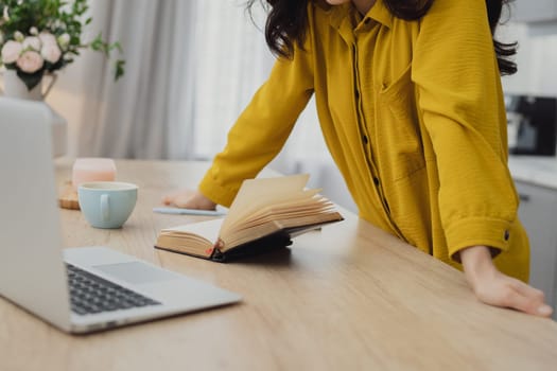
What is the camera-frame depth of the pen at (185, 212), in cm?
143.9
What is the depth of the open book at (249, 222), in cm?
104.2
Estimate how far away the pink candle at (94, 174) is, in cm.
150.6
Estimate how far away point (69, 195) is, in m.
1.379
